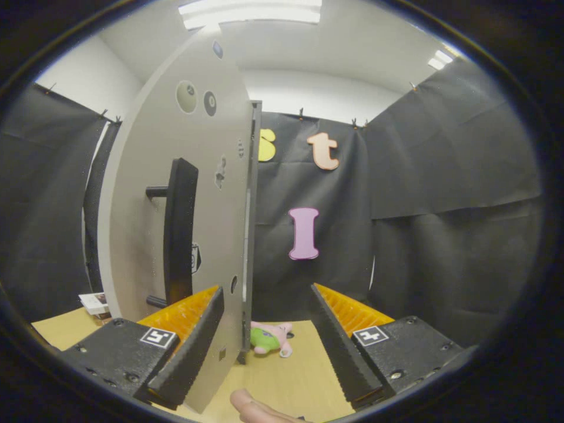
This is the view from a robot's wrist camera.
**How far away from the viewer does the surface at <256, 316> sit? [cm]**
92.1 cm

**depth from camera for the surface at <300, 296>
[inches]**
38.4 in

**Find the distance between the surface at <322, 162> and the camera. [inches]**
42.8 in

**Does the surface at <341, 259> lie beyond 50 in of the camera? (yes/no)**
no

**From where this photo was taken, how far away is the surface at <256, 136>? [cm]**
49.7 cm

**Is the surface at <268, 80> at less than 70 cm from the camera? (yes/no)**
no

